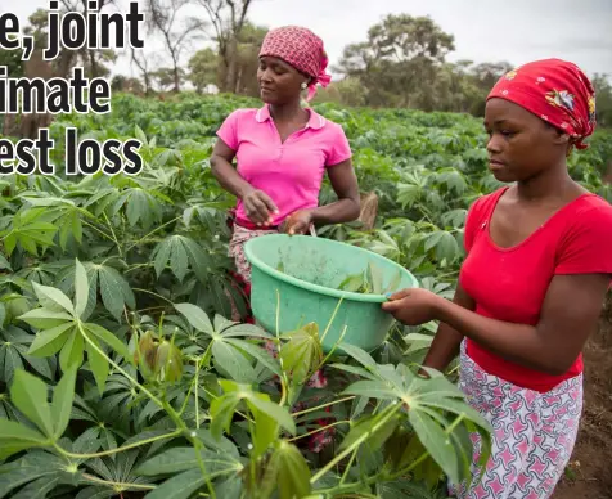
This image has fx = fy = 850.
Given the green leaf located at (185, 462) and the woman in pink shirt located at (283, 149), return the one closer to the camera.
the green leaf
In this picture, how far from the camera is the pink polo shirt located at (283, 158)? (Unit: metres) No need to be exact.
2.50m
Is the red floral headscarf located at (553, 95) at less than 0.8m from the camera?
no
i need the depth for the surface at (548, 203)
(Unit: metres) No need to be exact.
1.82m
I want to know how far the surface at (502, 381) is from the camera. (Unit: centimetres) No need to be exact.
196cm
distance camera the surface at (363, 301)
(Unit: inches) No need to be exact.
72in
